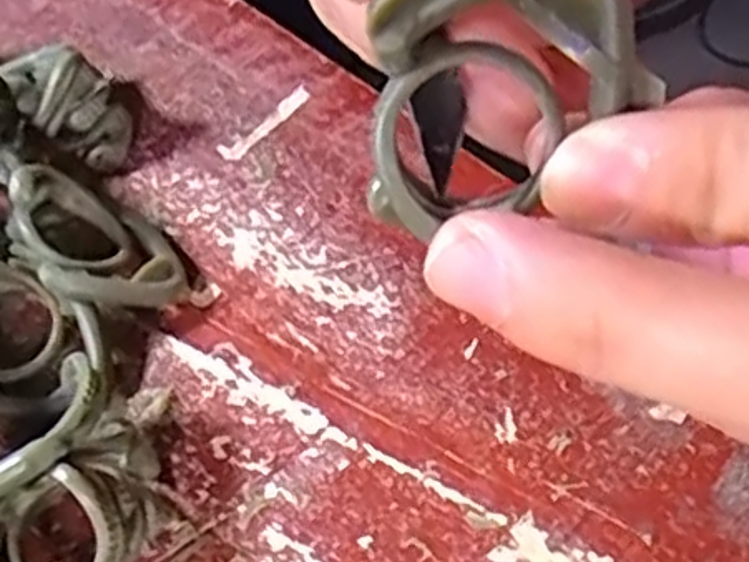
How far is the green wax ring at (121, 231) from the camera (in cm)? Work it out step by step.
Endpoints: (9, 199), (189, 294)
Actual span ≈ 4.3 cm
Apparent span = sqrt((189 - 9)^2 + (294 - 199)^2) = 204 px
Focal length ≈ 940 px
Depth = focal length * actual span / apparent span = 940 * 4.3 / 204 = 19.8 cm
